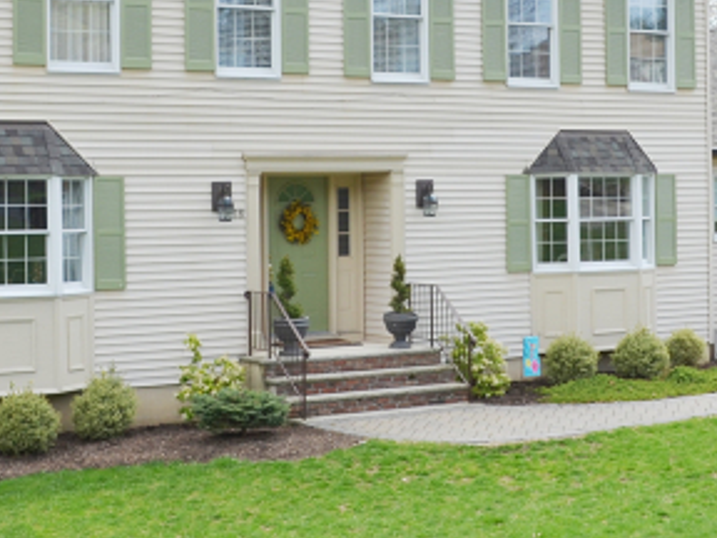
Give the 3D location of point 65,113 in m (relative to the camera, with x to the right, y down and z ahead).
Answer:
(-3.17, -1.70, 15.09)

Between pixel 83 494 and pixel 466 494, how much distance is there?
349 centimetres

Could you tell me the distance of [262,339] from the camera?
53.3 ft

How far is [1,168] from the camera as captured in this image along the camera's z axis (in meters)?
14.4

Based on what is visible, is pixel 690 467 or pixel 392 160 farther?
pixel 392 160

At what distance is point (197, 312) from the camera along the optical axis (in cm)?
1586

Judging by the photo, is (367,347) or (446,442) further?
(367,347)

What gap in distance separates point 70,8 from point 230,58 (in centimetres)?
191

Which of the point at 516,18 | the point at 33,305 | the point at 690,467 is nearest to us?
the point at 690,467

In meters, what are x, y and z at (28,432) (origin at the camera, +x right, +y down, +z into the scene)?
(-3.27, 1.61, 14.05)

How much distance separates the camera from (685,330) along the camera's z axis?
18656 millimetres

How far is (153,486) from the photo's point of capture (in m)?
12.7

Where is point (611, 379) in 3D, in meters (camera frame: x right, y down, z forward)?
(3.22, 1.40, 17.41)

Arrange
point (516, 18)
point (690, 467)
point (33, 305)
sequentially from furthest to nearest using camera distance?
point (516, 18)
point (33, 305)
point (690, 467)

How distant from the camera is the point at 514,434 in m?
14.2

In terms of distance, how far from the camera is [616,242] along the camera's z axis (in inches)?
722

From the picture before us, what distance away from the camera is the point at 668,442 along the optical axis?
13.4m

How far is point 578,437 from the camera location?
13.8 metres

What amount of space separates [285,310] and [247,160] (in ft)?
5.94

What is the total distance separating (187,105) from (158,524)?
601 centimetres

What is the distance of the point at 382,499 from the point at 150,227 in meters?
5.32

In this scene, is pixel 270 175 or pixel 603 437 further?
pixel 270 175

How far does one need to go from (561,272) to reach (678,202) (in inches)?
84.8
